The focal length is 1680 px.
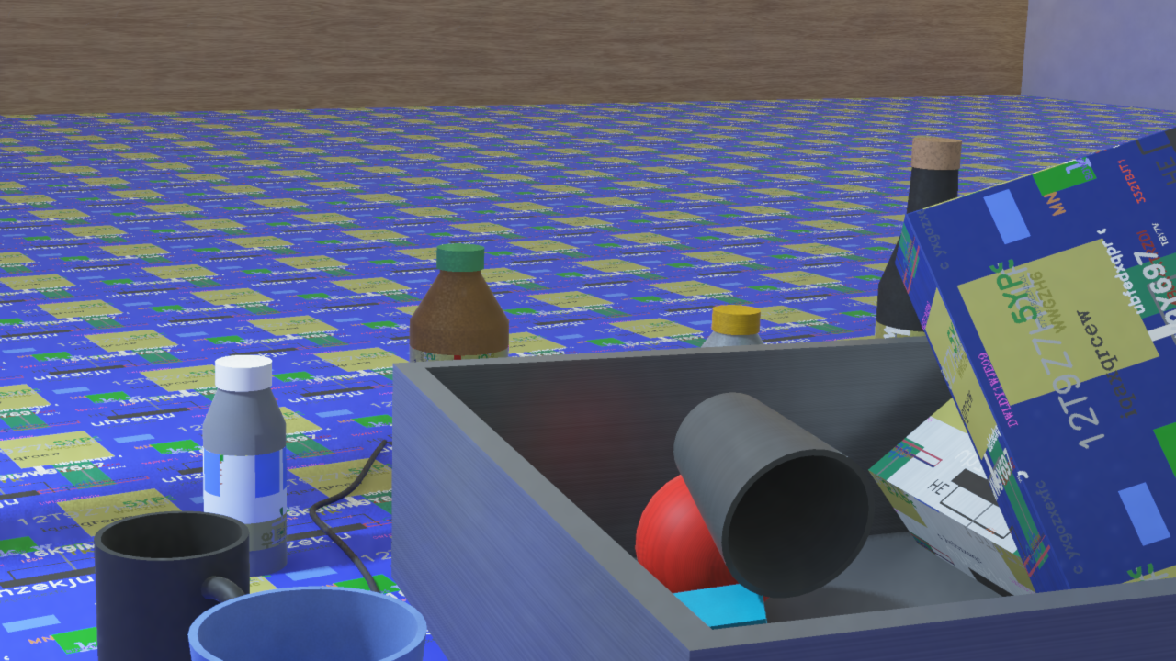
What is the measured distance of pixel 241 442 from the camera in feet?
2.938

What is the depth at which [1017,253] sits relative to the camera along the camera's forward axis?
765 mm

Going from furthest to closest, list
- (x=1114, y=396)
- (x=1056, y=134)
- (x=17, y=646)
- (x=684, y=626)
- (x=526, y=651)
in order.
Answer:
(x=1056, y=134) > (x=17, y=646) > (x=1114, y=396) > (x=526, y=651) > (x=684, y=626)

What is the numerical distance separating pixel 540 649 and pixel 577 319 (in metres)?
0.949

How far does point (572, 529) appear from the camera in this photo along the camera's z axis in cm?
63.9

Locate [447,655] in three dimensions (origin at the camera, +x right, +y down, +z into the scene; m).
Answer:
(-0.068, 0.157, 0.812)

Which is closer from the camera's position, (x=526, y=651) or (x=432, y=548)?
(x=526, y=651)

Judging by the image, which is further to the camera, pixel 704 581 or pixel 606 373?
pixel 606 373

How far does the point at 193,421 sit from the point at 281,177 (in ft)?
4.656

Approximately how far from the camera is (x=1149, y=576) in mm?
706

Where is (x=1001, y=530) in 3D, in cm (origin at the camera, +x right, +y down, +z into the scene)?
(21.0, 10.1, 85.4)

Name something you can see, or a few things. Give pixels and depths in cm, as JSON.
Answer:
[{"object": "bottle", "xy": [248, 458], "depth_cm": 89.8}]

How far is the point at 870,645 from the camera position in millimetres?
551

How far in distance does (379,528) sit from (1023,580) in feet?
1.226

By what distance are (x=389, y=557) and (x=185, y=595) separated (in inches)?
9.32

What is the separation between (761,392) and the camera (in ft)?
3.144

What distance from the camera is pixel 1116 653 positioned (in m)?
0.587

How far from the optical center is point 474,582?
0.761 metres
